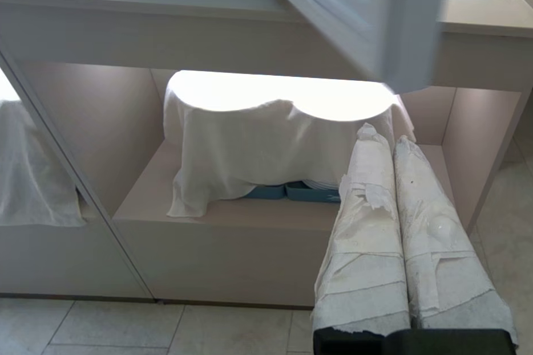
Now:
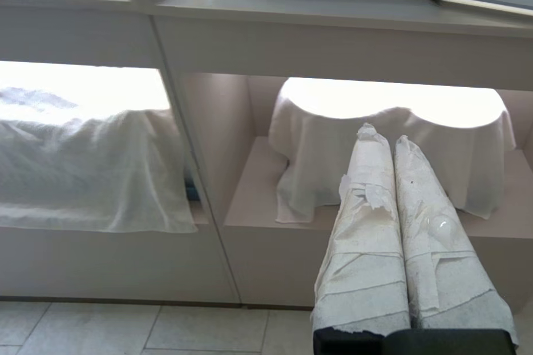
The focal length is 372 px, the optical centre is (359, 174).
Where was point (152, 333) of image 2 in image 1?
[59, 328]
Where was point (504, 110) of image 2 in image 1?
[395, 103]
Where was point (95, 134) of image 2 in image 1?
out of view
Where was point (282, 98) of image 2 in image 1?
[169, 91]
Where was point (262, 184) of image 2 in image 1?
[162, 178]
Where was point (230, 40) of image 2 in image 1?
[56, 27]
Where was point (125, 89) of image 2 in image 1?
hidden
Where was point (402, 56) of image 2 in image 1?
[237, 45]
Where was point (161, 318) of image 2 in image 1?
[72, 313]
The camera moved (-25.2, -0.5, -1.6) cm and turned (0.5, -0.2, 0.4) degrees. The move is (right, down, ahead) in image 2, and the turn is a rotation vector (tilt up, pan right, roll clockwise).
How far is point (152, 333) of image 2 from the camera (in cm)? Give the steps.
Match in image 1: (59, 328)
Lens distortion: small
With the camera's turn undone = (59, 328) rotated by (-0.5, 0.2, -0.4) degrees = (61, 333)
Disparity in x = 61 - 152 = -91 px
Pixels from centre = 61 - 359 = -298 px
Depth = (focal length · move right - pixels from centre · move ahead) / disparity = (372 · (-25.2) - (-298) · (-1.6)) / (-91) = (-9374.4 - 476.8) / (-91) = -9851.2 / (-91) = 108.3 cm
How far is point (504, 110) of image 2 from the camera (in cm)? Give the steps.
Match in image 1: (395, 103)
Lens distortion: small
With the camera's turn undone = (395, 103) rotated by (-0.5, 0.2, -0.4) degrees = (396, 106)
Disparity in x = 396 - 504 = -108 px
Pixels from centre = 396 - 359 = 37 px
Depth = (focal length · move right - pixels from centre · move ahead) / disparity = (372 · (-25.2) - 37 · (-1.6)) / (-108) = (-9374.4 - (-59.2)) / (-108) = -9315.2 / (-108) = 86.3 cm
